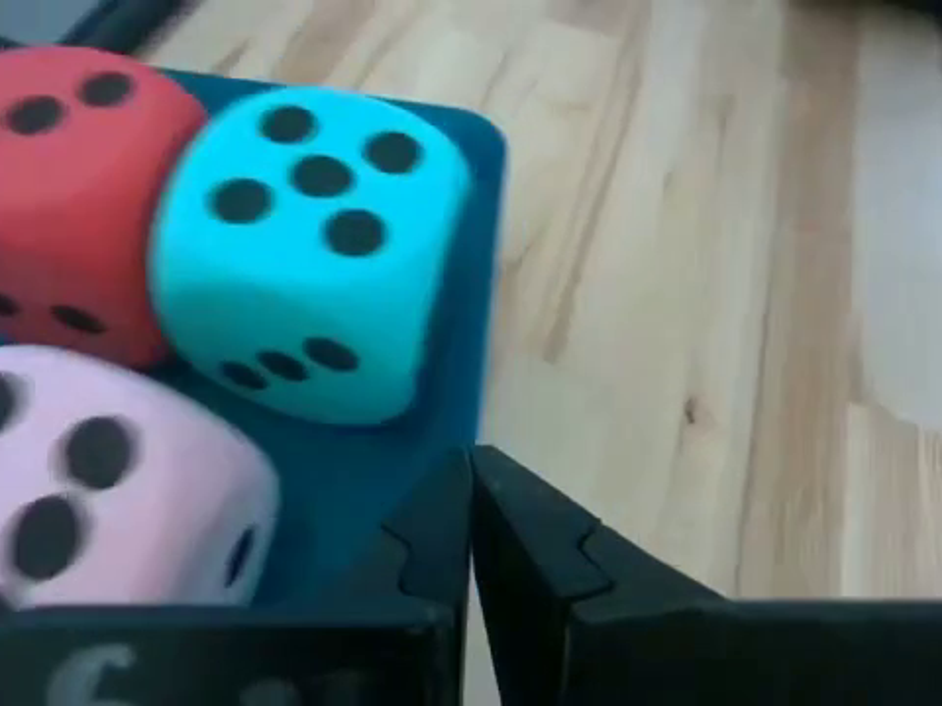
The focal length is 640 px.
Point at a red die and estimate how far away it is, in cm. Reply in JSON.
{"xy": [34, 150], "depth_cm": 17.6}
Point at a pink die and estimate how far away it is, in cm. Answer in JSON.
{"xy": [40, 483], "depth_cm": 13.1}
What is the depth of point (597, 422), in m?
0.237
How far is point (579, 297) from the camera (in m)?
0.264
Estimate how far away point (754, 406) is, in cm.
24.3
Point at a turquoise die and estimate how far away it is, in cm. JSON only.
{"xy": [305, 224], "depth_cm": 16.8}
